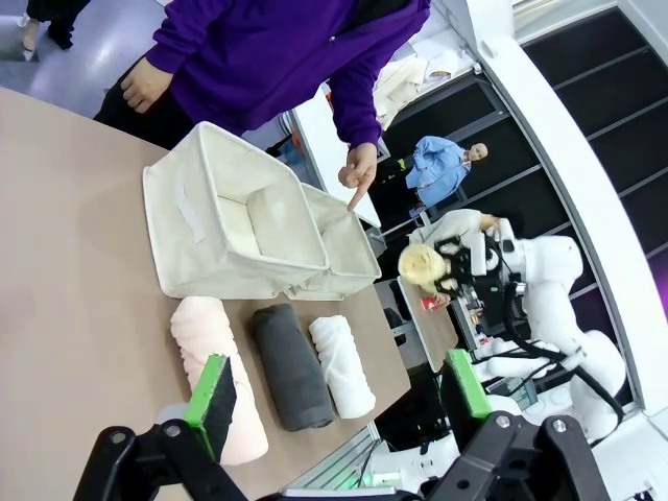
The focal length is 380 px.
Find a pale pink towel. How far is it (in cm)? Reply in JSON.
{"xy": [200, 323], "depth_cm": 43.9}
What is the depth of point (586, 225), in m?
3.51
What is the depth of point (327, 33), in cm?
65.8
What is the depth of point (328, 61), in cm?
73.0
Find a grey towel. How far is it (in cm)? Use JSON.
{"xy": [300, 394], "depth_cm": 55.0}
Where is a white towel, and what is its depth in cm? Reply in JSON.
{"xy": [330, 331], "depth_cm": 73.4}
